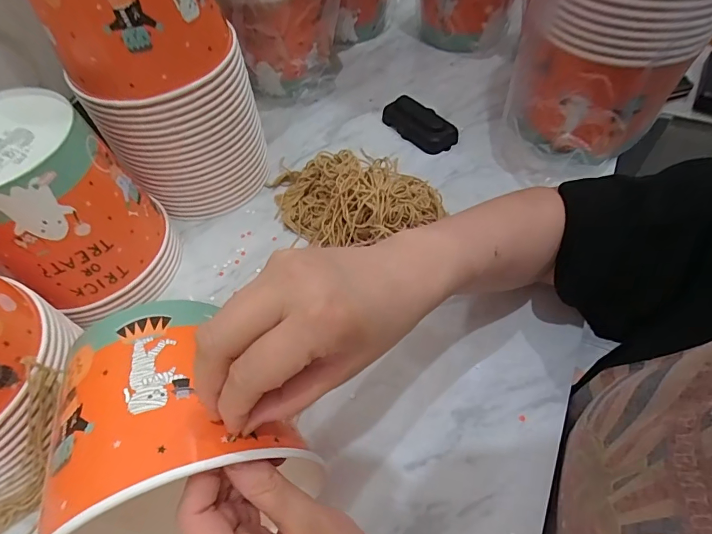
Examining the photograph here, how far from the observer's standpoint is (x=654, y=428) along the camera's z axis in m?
0.244

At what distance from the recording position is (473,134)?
0.564 m

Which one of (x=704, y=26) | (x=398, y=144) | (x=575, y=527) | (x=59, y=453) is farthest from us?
(x=398, y=144)

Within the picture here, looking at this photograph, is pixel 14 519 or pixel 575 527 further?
pixel 14 519

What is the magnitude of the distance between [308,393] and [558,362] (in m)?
0.269

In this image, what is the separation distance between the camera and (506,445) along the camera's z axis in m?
0.333

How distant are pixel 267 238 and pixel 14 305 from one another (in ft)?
0.793

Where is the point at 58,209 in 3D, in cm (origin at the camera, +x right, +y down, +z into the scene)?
(-23.6, -4.4, 33.4)

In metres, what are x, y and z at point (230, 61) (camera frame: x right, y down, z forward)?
(-0.122, -0.196, 0.423)

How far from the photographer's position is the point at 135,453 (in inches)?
7.69

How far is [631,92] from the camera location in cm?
42.1

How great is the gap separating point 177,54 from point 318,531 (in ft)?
1.276

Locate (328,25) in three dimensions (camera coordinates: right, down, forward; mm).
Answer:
(-37, -319, 587)

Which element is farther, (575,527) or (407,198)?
(407,198)

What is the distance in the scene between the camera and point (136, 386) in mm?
227

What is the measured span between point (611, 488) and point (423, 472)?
13.2 cm

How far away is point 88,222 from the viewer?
35.6cm

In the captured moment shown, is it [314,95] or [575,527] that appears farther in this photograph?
[314,95]

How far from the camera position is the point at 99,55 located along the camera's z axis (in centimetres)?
36.0

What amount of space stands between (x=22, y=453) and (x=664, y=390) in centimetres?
44.0

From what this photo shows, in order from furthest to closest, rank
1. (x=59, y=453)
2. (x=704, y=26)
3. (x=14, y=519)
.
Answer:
(x=704, y=26) → (x=14, y=519) → (x=59, y=453)

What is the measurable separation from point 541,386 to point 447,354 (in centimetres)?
8.7

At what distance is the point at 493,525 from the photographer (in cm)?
29.8
